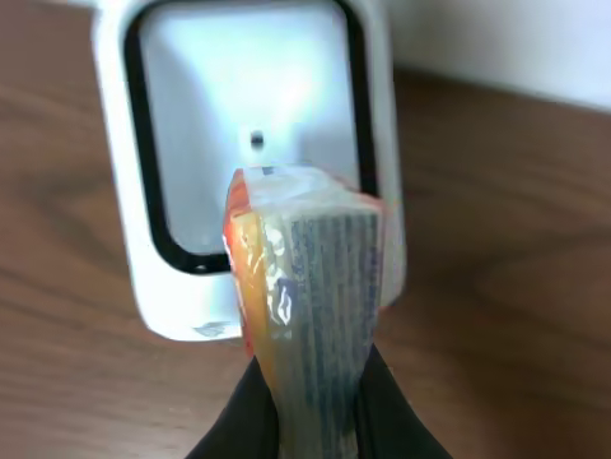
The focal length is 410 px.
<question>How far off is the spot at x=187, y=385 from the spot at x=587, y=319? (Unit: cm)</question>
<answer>Somewhere around 19.9 cm.</answer>
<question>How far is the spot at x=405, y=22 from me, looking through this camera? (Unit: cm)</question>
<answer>Maybe 22.8 cm.</answer>
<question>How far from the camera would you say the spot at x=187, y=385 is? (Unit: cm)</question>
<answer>Around 18.8 cm.</answer>
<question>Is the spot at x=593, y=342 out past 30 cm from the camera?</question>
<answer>no</answer>
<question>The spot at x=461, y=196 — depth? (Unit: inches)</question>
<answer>Roughly 8.5 in from the viewpoint.</answer>
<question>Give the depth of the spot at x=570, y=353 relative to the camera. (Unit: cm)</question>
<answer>Looks like 20.3 cm.</answer>
